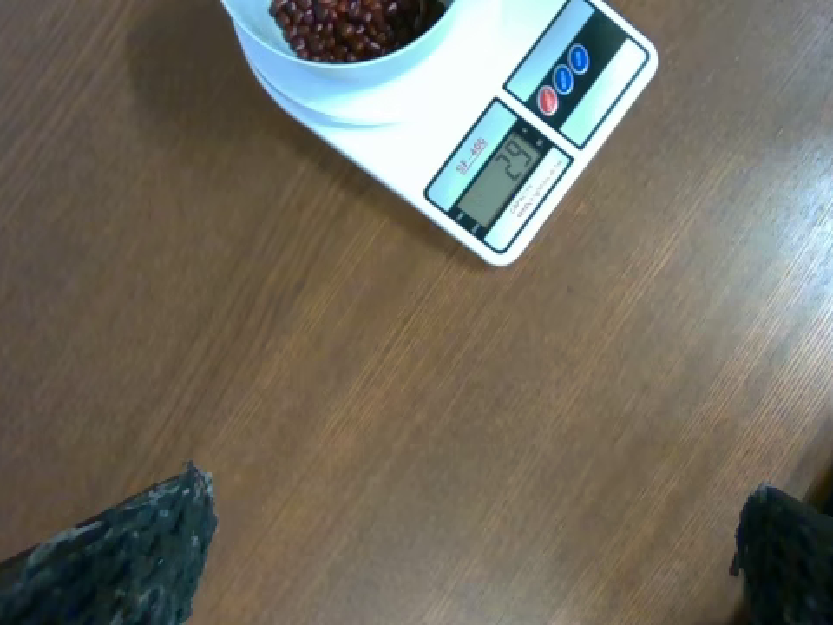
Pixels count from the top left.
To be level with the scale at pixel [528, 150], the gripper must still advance 9.8 inches.
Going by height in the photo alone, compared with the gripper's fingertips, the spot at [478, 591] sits lower.
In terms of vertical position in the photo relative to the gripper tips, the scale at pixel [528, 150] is further up.
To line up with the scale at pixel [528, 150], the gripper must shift right.
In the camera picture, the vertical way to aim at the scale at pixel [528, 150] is up.
